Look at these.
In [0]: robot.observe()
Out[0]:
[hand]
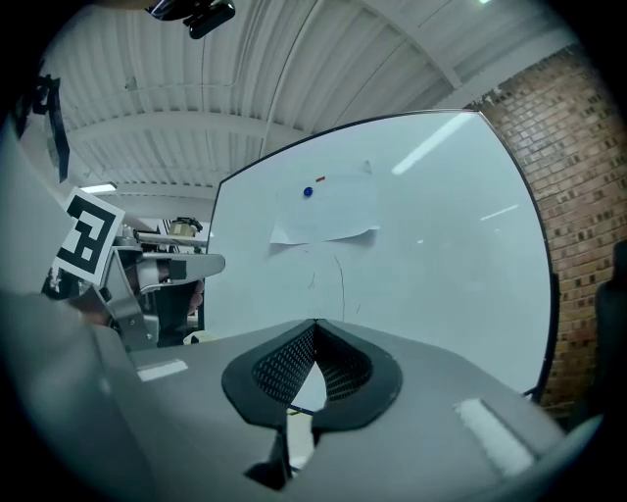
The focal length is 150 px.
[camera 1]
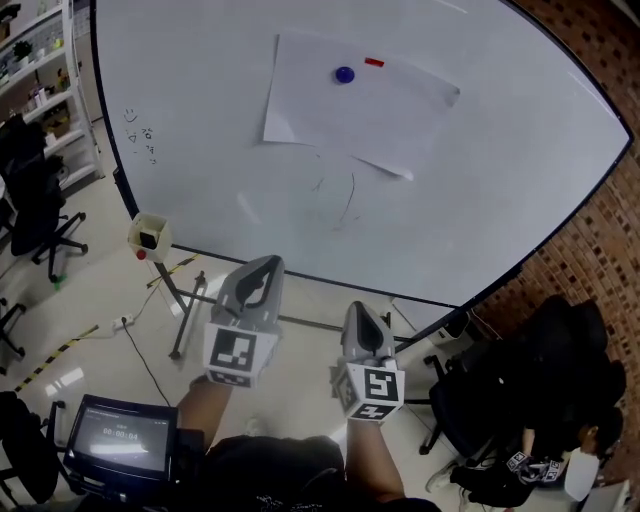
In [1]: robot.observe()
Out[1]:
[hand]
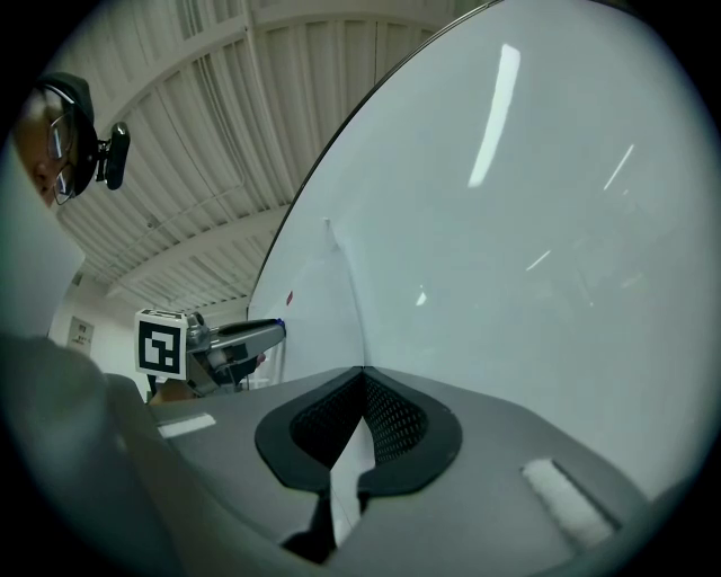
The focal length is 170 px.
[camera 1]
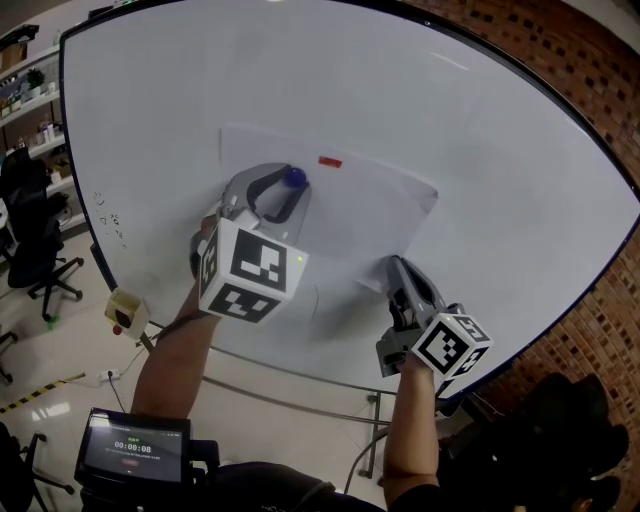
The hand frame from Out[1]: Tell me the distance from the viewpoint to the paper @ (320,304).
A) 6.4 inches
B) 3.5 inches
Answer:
A
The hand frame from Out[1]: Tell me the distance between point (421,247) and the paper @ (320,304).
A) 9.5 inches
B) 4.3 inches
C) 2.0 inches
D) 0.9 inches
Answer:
B
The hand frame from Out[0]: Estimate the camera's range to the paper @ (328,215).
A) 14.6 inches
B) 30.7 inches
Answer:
A
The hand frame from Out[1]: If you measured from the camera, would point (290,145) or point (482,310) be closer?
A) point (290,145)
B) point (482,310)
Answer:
B
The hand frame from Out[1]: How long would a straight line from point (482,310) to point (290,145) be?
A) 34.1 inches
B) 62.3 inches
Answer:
B
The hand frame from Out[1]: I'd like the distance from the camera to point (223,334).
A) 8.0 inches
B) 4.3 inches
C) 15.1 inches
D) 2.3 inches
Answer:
A
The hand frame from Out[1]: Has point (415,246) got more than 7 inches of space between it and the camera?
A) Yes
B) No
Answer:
B
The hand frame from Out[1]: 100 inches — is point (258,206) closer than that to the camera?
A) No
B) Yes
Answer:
B
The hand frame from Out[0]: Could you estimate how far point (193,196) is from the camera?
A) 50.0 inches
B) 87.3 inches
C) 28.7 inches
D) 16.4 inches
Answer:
B
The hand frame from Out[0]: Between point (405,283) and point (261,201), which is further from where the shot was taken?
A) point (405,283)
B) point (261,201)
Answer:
B
